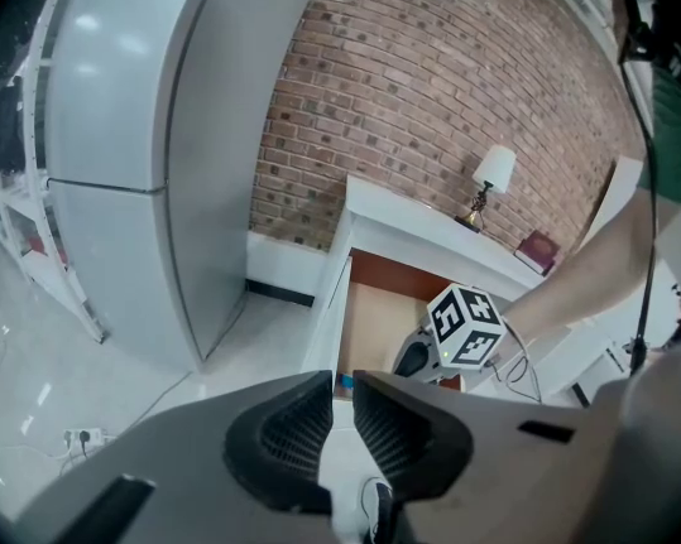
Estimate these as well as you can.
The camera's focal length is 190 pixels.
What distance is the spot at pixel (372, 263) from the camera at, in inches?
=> 18.1 inches
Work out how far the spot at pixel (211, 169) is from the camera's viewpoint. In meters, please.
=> 0.411 meters
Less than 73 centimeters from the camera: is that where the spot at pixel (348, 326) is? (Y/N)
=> Y
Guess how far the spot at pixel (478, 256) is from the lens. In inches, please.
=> 13.1 inches
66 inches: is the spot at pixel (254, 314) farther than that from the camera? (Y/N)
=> N
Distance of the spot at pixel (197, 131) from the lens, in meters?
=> 0.298 meters
